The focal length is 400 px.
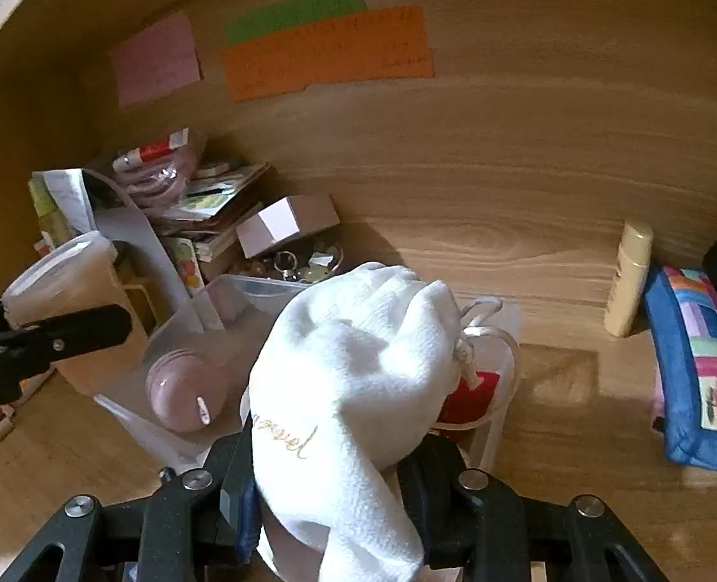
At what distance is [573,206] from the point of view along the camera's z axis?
1.001 ft

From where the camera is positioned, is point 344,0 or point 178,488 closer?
point 178,488

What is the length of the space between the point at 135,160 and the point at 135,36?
169mm

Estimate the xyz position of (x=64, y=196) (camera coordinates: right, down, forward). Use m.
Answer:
(-0.283, -0.097, 0.299)

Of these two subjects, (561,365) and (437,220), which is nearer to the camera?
(561,365)

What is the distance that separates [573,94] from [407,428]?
0.301 meters

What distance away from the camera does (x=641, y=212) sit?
0.911ft

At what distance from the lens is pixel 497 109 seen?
28.8 centimetres

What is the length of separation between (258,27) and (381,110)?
14.7cm

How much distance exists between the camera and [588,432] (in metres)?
0.235

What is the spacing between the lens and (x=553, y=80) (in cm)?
25.5

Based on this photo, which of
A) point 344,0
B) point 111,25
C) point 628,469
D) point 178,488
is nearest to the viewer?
point 178,488

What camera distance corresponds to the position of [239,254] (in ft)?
1.264

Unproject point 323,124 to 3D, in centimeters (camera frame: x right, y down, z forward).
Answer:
(-3.1, -15.8, 35.1)

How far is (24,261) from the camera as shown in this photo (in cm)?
36.8

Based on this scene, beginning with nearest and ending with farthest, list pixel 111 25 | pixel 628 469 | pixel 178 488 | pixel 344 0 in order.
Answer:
1. pixel 178 488
2. pixel 628 469
3. pixel 344 0
4. pixel 111 25

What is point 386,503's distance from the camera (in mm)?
67

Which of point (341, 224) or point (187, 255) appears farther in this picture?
point (341, 224)

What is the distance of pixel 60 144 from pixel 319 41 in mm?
379

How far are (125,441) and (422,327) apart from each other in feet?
1.017

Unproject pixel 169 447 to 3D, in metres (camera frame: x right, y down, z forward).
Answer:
(-0.111, 0.093, 0.204)

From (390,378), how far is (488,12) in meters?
0.301

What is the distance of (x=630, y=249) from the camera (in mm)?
261
